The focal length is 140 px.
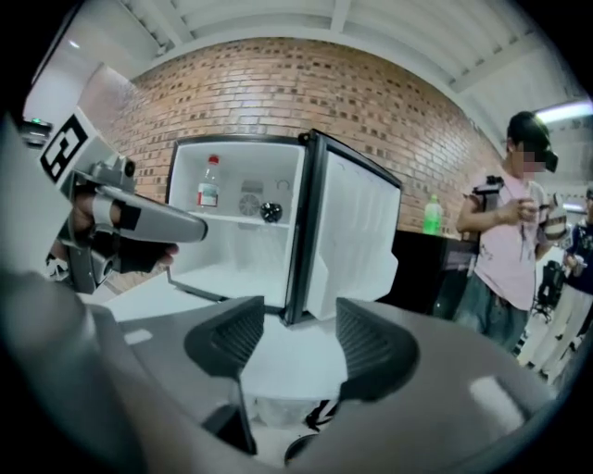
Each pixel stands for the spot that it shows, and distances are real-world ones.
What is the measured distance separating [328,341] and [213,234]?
55.3 cm

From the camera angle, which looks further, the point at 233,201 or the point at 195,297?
the point at 233,201

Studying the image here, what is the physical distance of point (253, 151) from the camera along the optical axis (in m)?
0.34

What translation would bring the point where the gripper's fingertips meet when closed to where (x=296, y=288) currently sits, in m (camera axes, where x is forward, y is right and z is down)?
(0.191, 0.003, 0.070)

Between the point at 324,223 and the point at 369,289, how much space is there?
0.986 feet

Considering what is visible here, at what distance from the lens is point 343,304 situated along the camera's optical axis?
0.09 metres

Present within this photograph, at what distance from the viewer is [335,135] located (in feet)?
2.15

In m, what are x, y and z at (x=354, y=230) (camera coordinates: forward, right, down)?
(0.360, 0.148, -0.008)

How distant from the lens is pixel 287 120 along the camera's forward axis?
25.10 inches

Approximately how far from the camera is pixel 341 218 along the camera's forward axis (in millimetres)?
325

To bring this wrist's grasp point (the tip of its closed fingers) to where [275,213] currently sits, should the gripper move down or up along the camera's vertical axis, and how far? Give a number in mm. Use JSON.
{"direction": "up", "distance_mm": 103}

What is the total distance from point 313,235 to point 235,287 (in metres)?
0.31

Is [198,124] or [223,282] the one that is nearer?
[223,282]

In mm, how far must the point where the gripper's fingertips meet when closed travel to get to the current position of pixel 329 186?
243

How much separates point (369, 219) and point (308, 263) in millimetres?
231

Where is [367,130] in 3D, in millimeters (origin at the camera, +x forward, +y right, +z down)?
(652, 394, -593)

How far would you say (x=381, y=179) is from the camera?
15.17 inches

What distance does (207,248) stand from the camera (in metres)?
0.51

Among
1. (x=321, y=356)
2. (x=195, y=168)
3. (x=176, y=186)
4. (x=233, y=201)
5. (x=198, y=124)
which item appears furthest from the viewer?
(x=198, y=124)

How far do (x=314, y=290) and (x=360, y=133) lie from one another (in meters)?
0.84

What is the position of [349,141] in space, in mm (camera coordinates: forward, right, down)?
(661, 278, -503)

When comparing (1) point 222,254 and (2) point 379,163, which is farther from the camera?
(2) point 379,163

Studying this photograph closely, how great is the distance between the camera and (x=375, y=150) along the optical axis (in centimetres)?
67.1

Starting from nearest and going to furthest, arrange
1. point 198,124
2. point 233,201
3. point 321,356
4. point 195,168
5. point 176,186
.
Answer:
point 321,356, point 176,186, point 195,168, point 233,201, point 198,124

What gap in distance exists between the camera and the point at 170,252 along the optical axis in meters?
0.12

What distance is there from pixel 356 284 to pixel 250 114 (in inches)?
38.17

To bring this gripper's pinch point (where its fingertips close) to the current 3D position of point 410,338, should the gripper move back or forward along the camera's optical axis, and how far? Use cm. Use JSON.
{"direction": "back", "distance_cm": 7.1}
